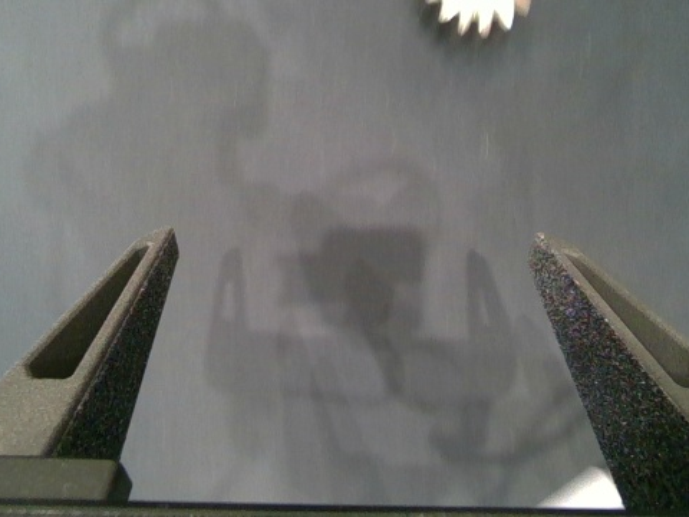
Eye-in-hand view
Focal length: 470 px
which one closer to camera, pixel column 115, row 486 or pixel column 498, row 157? Pixel column 115, row 486.
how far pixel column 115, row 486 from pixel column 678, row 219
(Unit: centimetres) 22.4 centimeters.
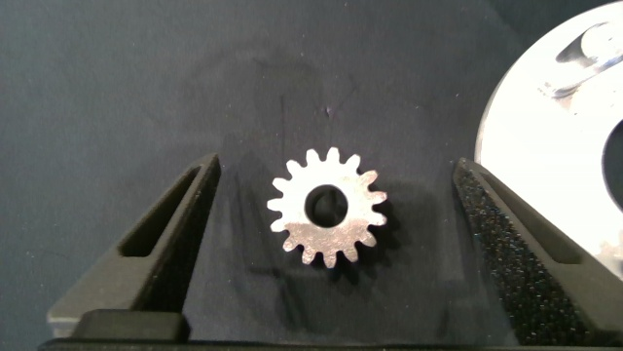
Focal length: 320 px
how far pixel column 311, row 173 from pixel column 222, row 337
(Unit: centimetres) 8.0 centimeters.
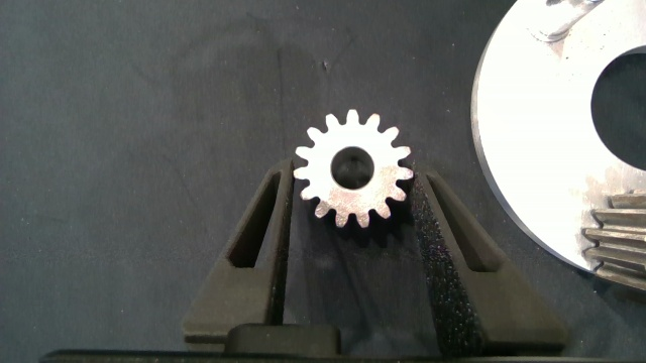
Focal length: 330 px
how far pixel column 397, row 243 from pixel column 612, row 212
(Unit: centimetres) 7.8 centimeters.
